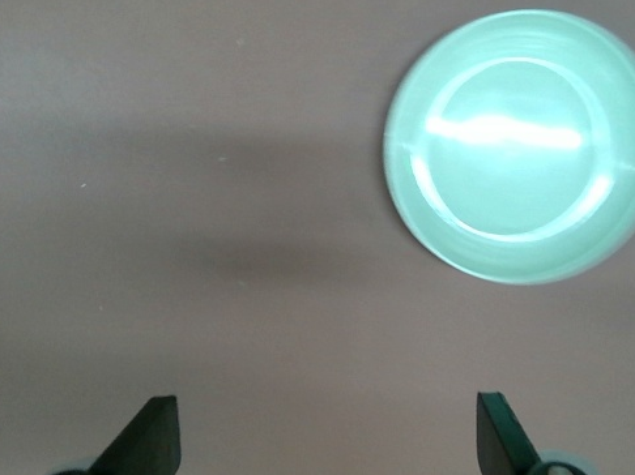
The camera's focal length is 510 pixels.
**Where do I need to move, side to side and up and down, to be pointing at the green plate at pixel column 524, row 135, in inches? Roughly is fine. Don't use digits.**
Right by five inches, up by four inches

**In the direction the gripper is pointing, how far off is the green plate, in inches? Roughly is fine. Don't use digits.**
Nine inches

